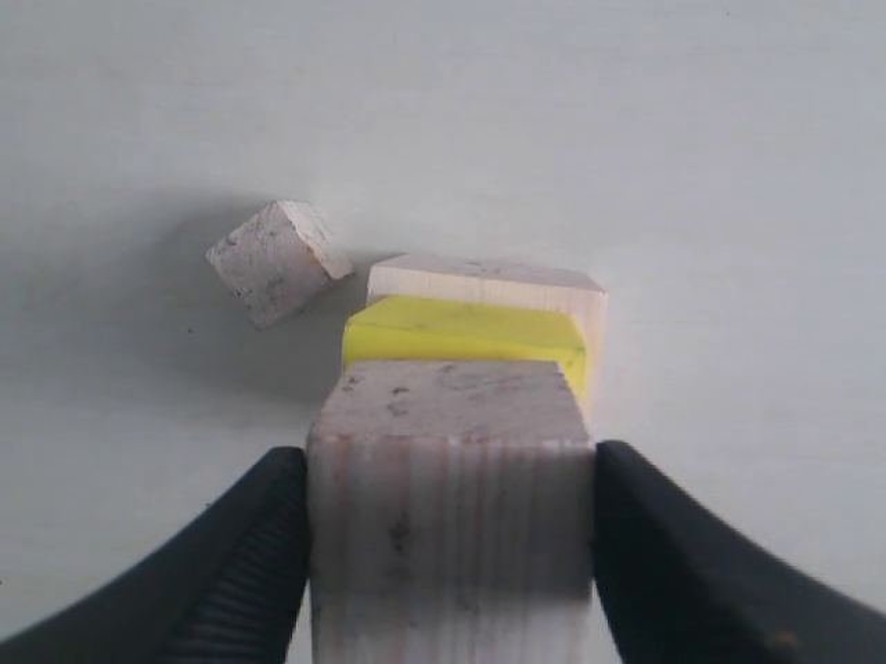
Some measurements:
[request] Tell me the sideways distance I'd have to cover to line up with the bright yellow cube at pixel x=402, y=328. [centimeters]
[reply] left by 1.1 cm
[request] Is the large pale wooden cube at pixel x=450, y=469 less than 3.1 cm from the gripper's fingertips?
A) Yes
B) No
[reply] A) Yes
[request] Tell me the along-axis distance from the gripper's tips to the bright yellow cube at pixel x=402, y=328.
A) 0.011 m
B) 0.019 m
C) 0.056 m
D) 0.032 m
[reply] C) 0.056 m
